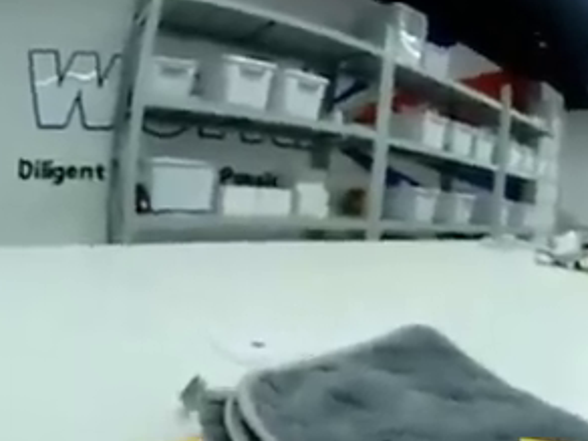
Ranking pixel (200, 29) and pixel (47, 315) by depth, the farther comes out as pixel (200, 29).
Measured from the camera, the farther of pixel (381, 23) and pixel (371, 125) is pixel (371, 125).
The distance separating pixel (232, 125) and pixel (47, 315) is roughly 8.0 feet.
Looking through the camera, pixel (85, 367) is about 1.0 feet away.
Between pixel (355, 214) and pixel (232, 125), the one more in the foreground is pixel (232, 125).
